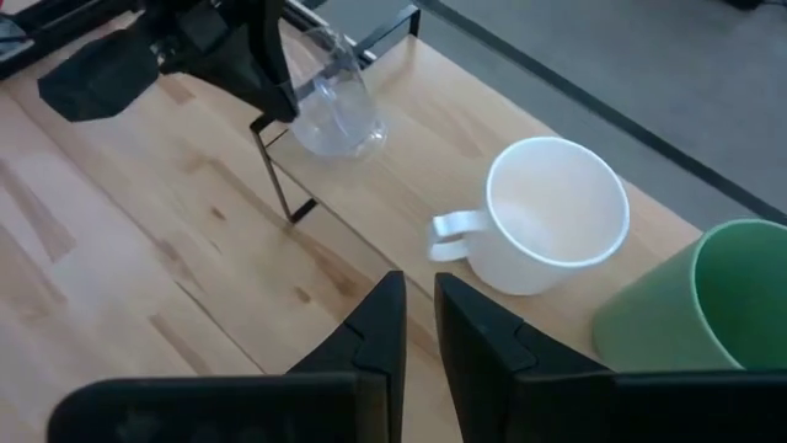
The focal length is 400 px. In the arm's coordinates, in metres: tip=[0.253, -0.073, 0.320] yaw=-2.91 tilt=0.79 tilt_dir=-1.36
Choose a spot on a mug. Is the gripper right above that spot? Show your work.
Mug: pixel (555, 215)
Where the gripper would land: (395, 374)
Gap right in the picture ≈ 0.104 m
Gap up in the picture ≈ 0.091 m
Picture right, in the arm's axes = (cos(yaw), sin(yaw)) = (cos(-2.91), sin(-2.91)) = (-0.973, -0.230)
Picture up, in the arm's axes = (-sin(yaw), cos(yaw)) = (0.230, -0.973)
Move = gap right × picture right + gap up × picture up = 0.104 × (-0.973, -0.230) + 0.091 × (0.230, -0.973) = (-0.080, -0.112) m
New position = tip + move = (0.253, -0.073) + (-0.080, -0.112) = (0.173, -0.185) m
Length of the move = √((-0.080)² + (-0.112)²) = 0.138 m
Lined up (within 0.02 m)? 0.138 ≥ 0.02, so no
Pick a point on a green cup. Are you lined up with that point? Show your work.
Green cup: pixel (689, 295)
Where the gripper would land: (395, 374)
Gap right in the picture ≈ 0.126 m
Gap up in the picture ≈ 0.017 m
Picture right, in the arm's axes = (cos(yaw), sin(yaw)) = (cos(-2.91), sin(-2.91)) = (-0.973, -0.230)
Picture up, in the arm's axes = (-sin(yaw), cos(yaw)) = (0.230, -0.973)
Move = gap right × picture right + gap up × picture up = 0.126 × (-0.973, -0.230) + 0.017 × (0.230, -0.973) = (-0.119, -0.046) m
New position = tip + move = (0.253, -0.073) + (-0.119, -0.046) = (0.134, -0.119) m
Length of the move = √((-0.119)² + (-0.046)²) = 0.128 m
Lined up (within 0.02 m)? 0.128 ≥ 0.02, so no
